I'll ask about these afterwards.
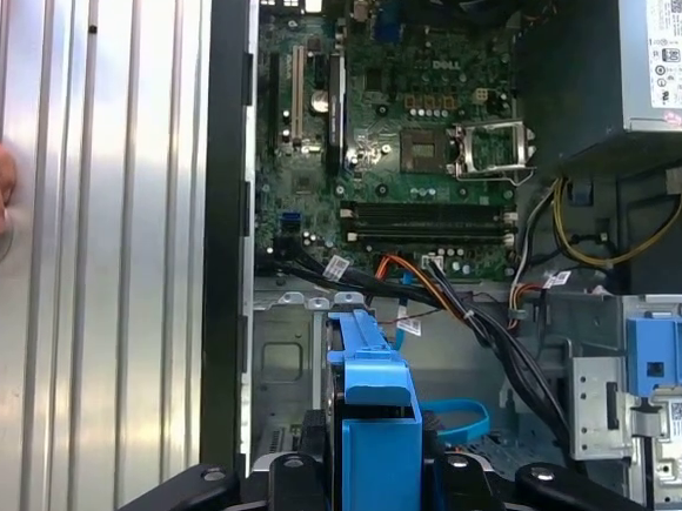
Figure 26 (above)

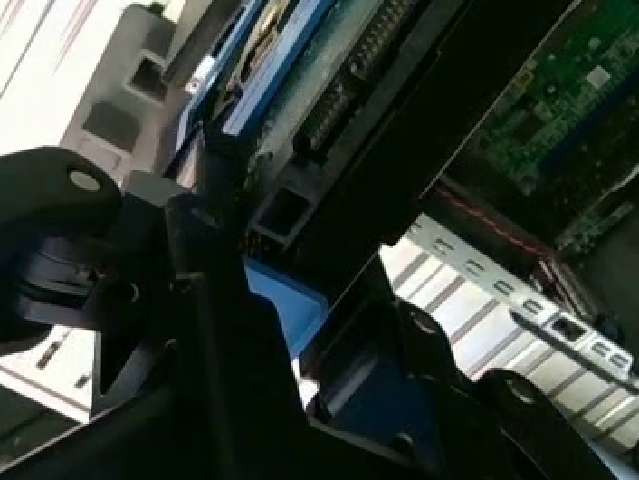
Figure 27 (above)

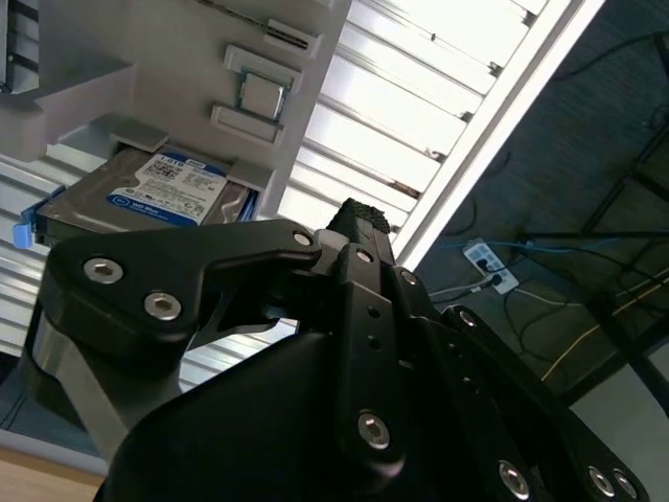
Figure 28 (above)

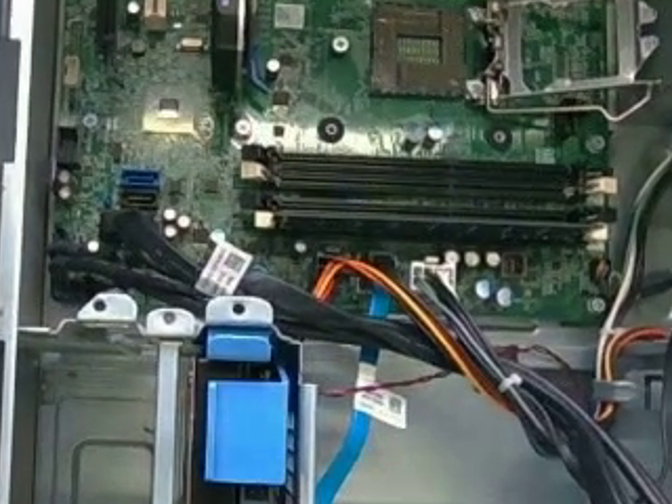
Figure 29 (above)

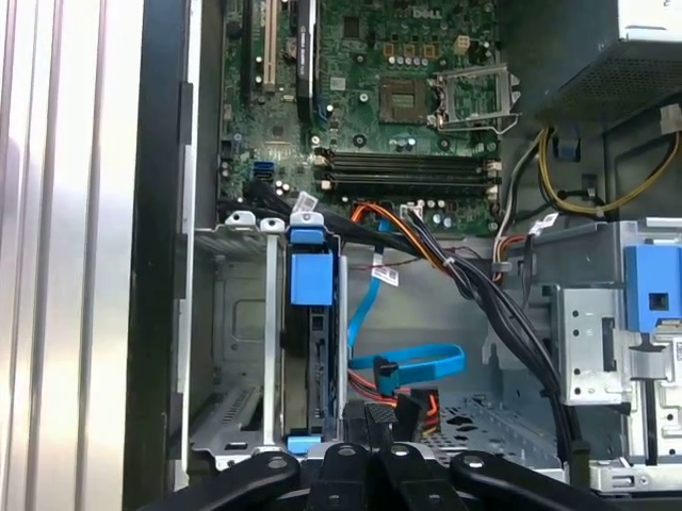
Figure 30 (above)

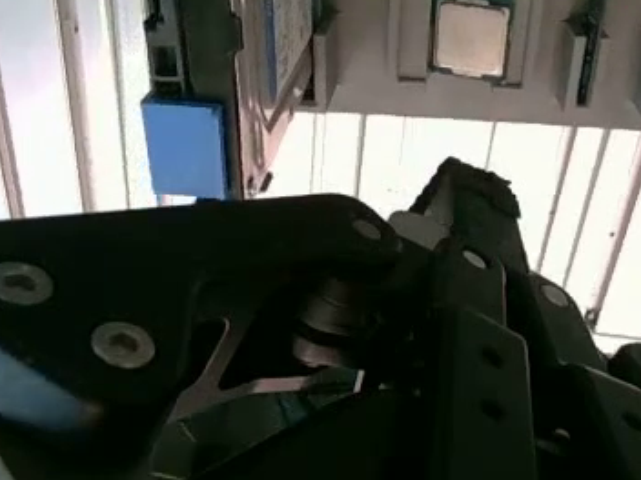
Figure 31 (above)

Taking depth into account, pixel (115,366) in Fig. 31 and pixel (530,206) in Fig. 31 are 319 mm apart.
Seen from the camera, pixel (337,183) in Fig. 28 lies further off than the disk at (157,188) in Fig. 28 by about 91 mm.
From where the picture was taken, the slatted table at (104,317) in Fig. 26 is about 417 mm away.
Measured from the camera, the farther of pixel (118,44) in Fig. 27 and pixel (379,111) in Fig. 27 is pixel (118,44) in Fig. 27.
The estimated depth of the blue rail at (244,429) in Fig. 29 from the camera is 213 mm.
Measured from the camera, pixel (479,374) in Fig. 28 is 92 mm away.
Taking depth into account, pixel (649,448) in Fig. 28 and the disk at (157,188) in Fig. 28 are 1773 mm apart.
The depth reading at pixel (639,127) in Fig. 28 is 1145 mm.
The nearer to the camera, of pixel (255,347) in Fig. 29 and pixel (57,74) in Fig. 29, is pixel (255,347) in Fig. 29.
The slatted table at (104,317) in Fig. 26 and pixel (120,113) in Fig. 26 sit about 190 mm from each other.
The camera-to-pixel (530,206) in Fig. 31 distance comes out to 365 mm.
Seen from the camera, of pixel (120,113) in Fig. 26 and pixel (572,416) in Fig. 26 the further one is pixel (120,113) in Fig. 26.
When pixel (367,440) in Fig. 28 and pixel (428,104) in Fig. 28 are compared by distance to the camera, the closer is pixel (367,440) in Fig. 28.
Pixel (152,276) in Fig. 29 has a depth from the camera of 298 mm.
